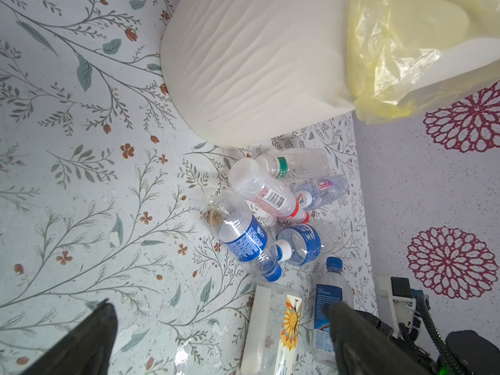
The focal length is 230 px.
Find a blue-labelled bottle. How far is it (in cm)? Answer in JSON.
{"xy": [230, 221], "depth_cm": 29.8}
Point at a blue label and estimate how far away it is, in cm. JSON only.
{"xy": [248, 246], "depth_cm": 30.6}
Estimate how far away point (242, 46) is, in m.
0.211
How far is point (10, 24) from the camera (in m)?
0.223
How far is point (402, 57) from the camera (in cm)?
15.5
